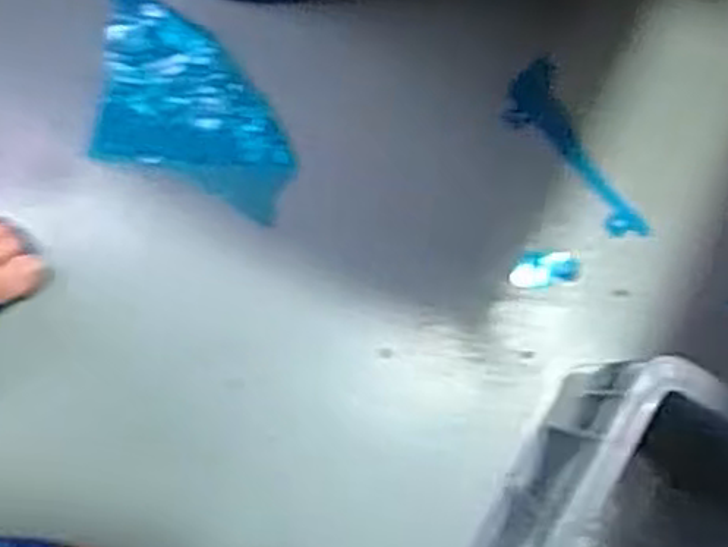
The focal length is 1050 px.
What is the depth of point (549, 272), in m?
0.868
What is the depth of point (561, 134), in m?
0.887
